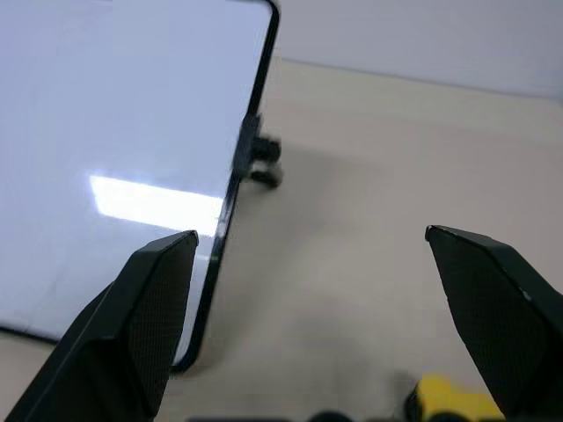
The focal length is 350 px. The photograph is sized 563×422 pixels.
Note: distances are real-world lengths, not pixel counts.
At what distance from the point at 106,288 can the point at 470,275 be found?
83mm

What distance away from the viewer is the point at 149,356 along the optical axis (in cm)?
6.8

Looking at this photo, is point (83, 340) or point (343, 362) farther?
point (343, 362)

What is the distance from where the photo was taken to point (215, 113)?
0.602 feet

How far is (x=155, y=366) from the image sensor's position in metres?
0.07

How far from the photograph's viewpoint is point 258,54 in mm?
190

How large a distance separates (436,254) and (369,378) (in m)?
0.11

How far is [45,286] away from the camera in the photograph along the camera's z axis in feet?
0.53

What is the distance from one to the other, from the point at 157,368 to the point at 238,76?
157 millimetres

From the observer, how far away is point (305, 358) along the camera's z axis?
0.18 m

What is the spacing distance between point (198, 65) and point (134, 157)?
62 mm

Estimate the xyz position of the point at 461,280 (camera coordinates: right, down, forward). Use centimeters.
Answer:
(4.7, 1.8, 8.7)

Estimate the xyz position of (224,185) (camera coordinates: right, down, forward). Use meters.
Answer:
(-0.026, -0.012, 0.172)

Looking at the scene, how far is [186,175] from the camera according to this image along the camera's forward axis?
17.5cm

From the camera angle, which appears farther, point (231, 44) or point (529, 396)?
point (231, 44)

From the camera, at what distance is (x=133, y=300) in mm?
64

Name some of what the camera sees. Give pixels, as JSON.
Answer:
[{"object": "eraser", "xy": [449, 396]}]
